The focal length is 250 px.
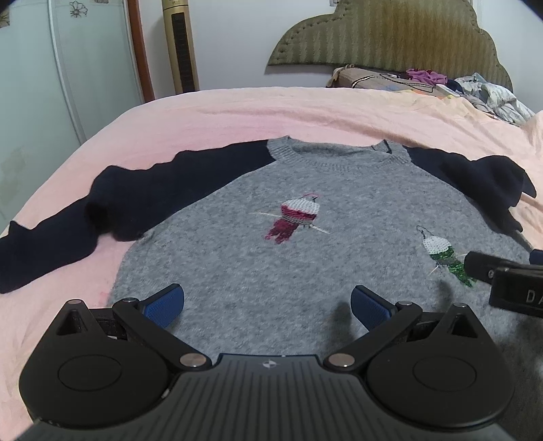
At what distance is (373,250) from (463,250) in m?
0.097

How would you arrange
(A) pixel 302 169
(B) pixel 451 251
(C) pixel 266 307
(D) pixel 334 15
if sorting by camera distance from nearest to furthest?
(C) pixel 266 307 < (B) pixel 451 251 < (A) pixel 302 169 < (D) pixel 334 15

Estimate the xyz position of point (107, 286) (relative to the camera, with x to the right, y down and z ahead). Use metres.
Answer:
(-0.131, 0.048, 0.175)

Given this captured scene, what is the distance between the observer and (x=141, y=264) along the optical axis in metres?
0.189

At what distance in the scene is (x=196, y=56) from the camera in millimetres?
1179

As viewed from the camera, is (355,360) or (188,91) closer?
(355,360)

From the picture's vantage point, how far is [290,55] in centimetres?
118.8

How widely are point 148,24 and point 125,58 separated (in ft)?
0.834

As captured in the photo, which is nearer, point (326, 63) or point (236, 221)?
point (236, 221)

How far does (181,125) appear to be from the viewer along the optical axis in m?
0.428

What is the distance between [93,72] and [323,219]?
1161mm

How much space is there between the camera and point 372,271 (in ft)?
0.588

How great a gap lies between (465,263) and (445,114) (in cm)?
50.9

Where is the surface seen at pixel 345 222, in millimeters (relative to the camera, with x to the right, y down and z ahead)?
(71, -4, 222)

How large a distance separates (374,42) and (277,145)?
138.4 cm

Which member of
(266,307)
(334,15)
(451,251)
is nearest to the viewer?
(266,307)

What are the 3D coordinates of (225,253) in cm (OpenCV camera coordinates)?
(-3.2, 2.1, 20.0)

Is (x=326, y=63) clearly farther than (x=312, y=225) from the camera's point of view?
Yes

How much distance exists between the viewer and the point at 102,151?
39.4cm

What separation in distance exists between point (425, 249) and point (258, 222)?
15.2 centimetres

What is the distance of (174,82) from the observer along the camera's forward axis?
1.101m

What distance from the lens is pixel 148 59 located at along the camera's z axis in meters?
1.153

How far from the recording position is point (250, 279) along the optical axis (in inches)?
7.10
